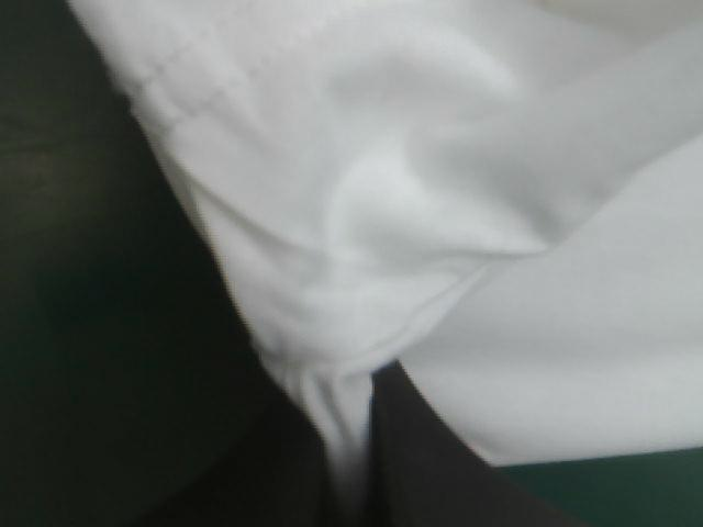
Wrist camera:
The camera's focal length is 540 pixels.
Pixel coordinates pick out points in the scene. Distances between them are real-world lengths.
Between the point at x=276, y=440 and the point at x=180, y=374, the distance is 0.038 m.
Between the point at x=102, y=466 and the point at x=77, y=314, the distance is 0.038 m.
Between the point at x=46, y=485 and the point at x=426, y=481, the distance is 0.096 m.
